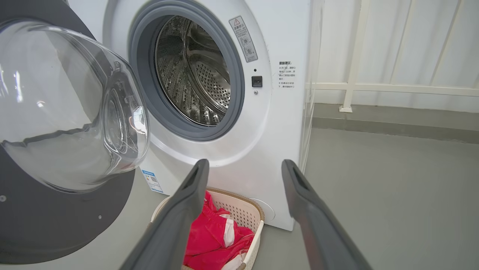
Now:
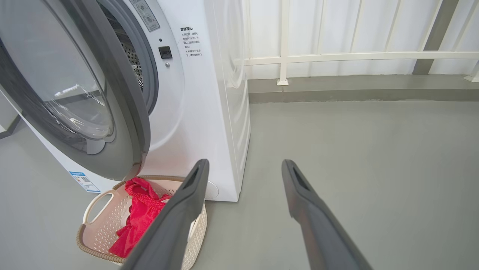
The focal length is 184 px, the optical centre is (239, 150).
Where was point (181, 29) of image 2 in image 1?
[279, 63]
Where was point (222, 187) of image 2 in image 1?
[280, 213]
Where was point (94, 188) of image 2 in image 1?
[159, 188]
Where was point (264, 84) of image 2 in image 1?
[325, 109]
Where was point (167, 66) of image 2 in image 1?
[256, 93]
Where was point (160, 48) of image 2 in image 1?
[253, 77]
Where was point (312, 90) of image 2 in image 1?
[379, 121]
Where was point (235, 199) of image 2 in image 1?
[290, 228]
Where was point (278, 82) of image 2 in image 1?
[341, 109]
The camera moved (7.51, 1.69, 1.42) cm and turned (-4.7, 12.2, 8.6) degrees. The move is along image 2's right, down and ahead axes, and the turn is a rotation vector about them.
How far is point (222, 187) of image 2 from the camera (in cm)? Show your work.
In image 1: (280, 213)
Lens distortion: small
With the camera's turn undone = (280, 213) rotated by (4.7, -12.2, -8.6) degrees = (247, 191)
Parallax in x = 247 - 222 = 25 px
Pixels from centre = 247 - 239 = 8 px
Depth = (focal length * move right - pixels from centre * move ahead) / parallax = (184 * 7.51 - 8 * 1.42) / 25 = (1381.84 - 11.36) / 25 = 1370.48 / 25 = 54.8 cm
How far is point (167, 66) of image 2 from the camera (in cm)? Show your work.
In image 1: (256, 93)
Lens distortion: small
With the camera's turn undone = (256, 93) rotated by (4.7, -12.2, -8.6) degrees = (206, 76)
Parallax in x = 206 - 167 = 39 px
Pixels from centre = 206 - 239 = -33 px
Depth = (focal length * move right - pixels from centre * move ahead) / parallax = (184 * 7.51 - (-33) * 1.42) / 39 = (1381.84 - (-46.86)) / 39 = 1428.7 / 39 = 36.6 cm
